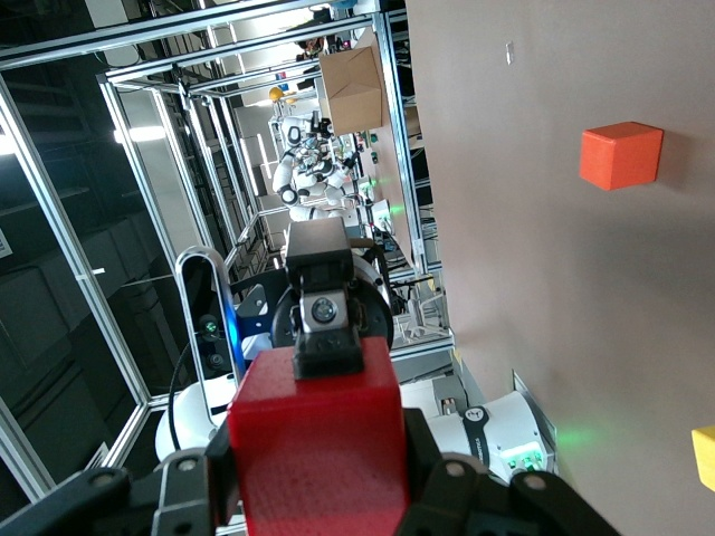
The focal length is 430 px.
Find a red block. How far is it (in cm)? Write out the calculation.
Location: (318, 443)
Edge pixels: (234, 453), (403, 433)
Size in the image = sqrt((403 - 234)^2 + (453 - 433)^2) = 170 px
True size ≈ 5.0 cm
Distance = focal length * true size / size in the image = 430 * 5.0 / 170 = 12.6 cm
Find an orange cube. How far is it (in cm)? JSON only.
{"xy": [619, 153], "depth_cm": 38.7}
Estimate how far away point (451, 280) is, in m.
1.390
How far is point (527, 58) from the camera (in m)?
0.594
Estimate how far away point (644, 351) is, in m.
0.482
